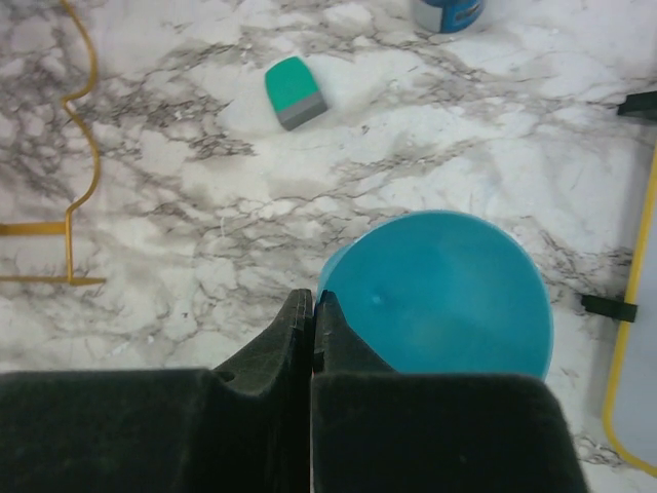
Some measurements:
Operator: Tell me: point column 267, row 362 or point column 508, row 342, which is nearer the camera?
Robot: point column 267, row 362
Operator: closest to cam between point column 567, row 291 and point column 276, row 276?
Robot: point column 567, row 291
Operator: What depth does the camera see point column 480, row 87 at? Answer in cm. Number only.
Robot: 33.4
Operator: What's the length of the vector from point column 209, row 455 to point column 558, row 240? Answer in cm. Number only.
Robot: 34.6
Operator: how far away is point column 567, row 291 from point column 267, row 362
Answer in cm. Number only.
Robot: 31.2
Operator: Tell me how far into the scene point column 558, row 240 sits, measured from the camera. Answer in cm. Number only.
Robot: 32.1
Operator: Point column 209, row 455 is how far from the camera? Answer in cm. Number only.
Robot: 3.6
